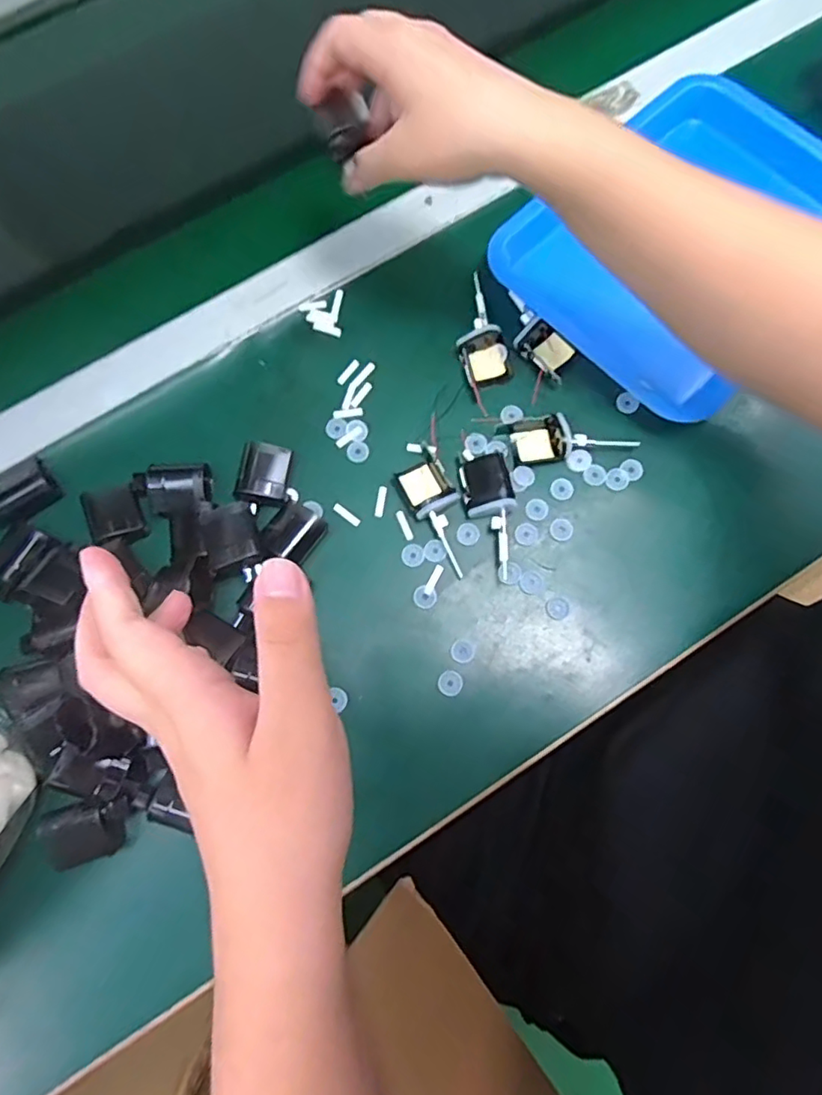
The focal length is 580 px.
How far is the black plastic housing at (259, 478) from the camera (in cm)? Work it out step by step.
Edges: (272, 444), (258, 505)
Real span ≈ 4.8 cm
Span in the image = √((272 − 258)² + (505 − 444)²) = 63 px
Distance from the camera = focal length × real span ÷ span in the image = 580 × 4.8 ÷ 63 = 44.2 cm
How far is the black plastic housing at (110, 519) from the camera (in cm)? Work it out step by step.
Edges: (113, 487), (129, 544)
Real span ≈ 4.4 cm
Span in the image = √((129 − 113)² + (544 − 487)²) = 59 px
Distance from the camera = focal length × real span ÷ span in the image = 580 × 4.4 ÷ 59 = 43.3 cm
